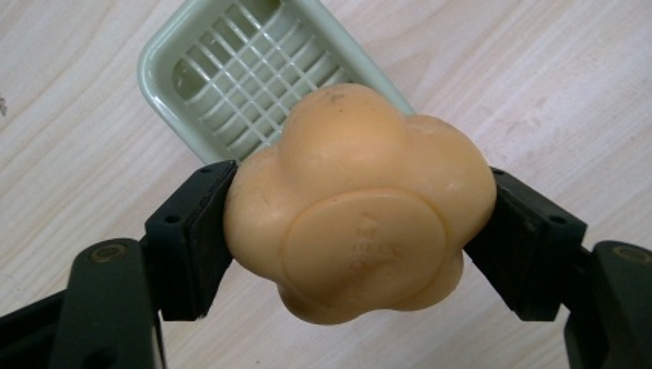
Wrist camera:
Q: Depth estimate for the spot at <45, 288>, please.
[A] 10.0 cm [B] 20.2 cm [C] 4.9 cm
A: [B] 20.2 cm
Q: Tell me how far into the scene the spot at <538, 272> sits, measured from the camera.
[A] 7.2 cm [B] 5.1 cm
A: [A] 7.2 cm
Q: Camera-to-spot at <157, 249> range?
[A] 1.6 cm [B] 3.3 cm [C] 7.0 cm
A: [C] 7.0 cm
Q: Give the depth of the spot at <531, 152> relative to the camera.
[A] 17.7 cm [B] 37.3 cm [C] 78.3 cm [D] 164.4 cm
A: [A] 17.7 cm
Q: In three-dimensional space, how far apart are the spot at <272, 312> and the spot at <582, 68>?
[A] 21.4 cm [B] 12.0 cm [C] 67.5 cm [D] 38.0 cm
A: [A] 21.4 cm
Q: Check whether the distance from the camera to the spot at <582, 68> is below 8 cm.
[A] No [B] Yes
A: [A] No
